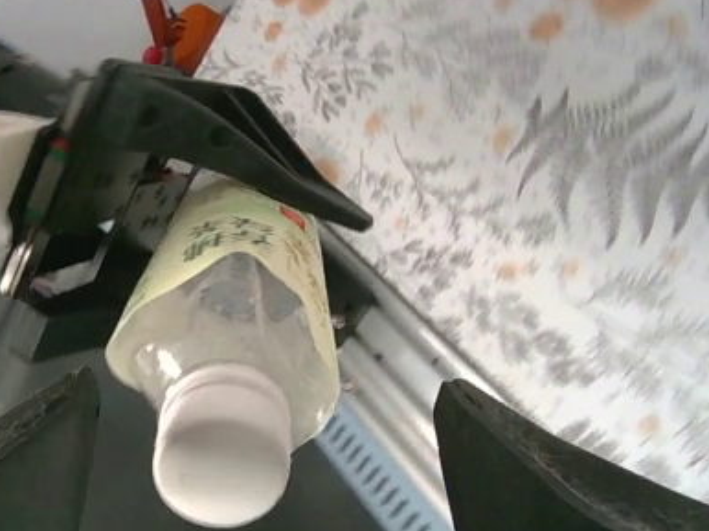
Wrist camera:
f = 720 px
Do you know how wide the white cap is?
2.9 centimeters.
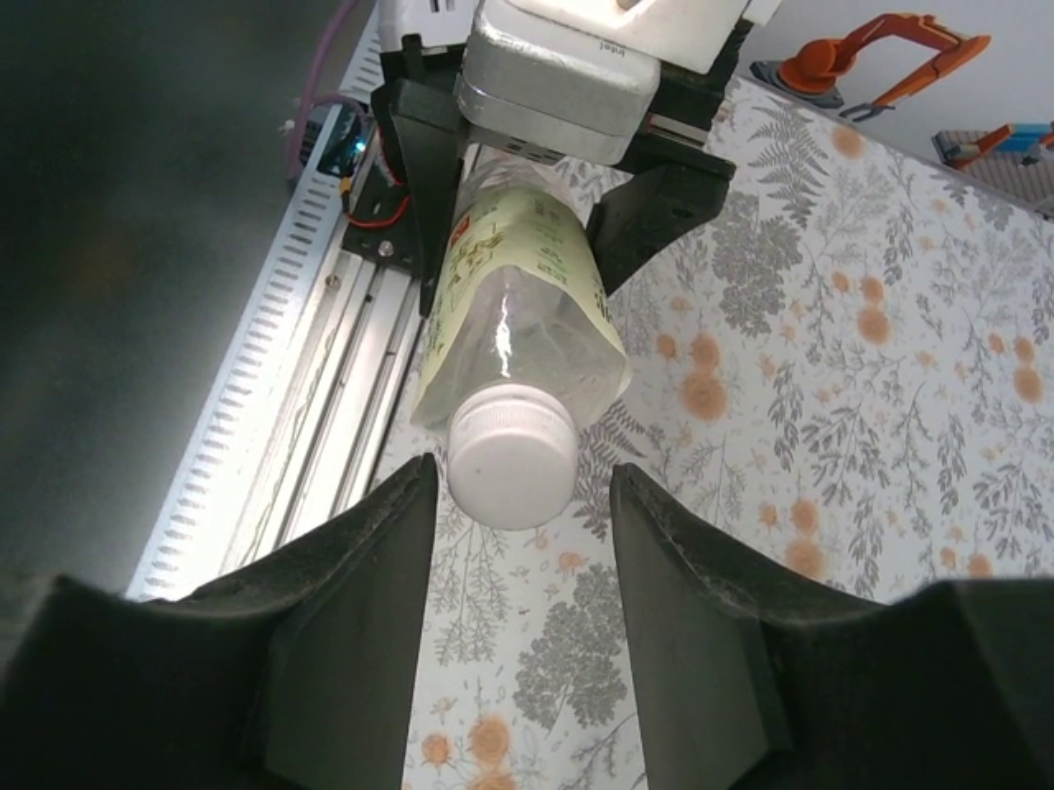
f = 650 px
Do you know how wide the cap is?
2.9 centimeters.
